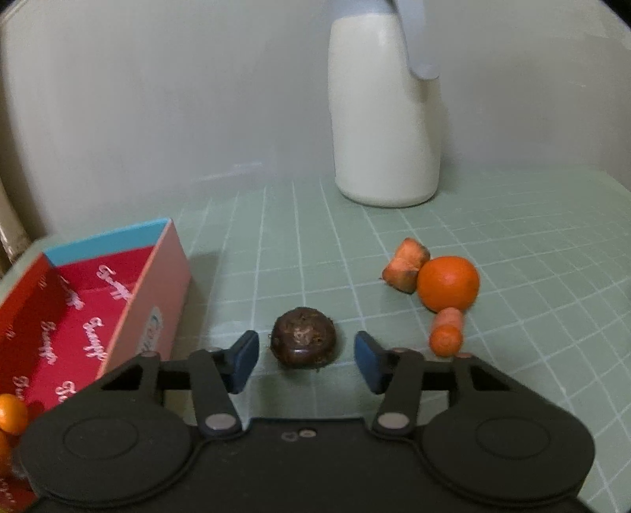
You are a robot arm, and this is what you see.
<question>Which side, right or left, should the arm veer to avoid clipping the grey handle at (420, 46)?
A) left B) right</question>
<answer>A)</answer>
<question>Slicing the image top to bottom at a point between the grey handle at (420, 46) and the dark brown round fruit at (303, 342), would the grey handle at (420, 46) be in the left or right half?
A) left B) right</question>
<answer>B)</answer>
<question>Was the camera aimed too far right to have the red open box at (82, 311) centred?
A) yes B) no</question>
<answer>A)</answer>
